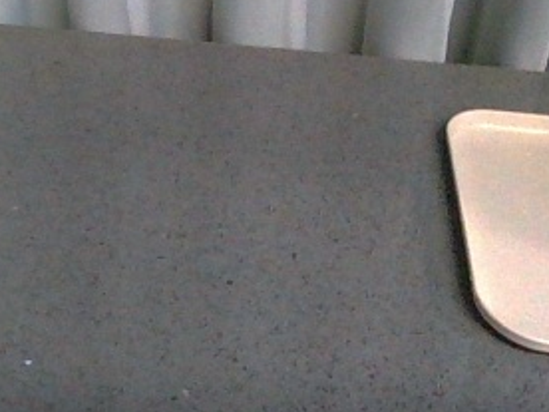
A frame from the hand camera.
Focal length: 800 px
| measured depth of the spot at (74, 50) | 68 cm |
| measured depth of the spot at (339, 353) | 42 cm |
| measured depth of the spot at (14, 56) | 66 cm |
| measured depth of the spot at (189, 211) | 50 cm |
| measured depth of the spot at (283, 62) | 68 cm |
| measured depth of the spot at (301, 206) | 52 cm |
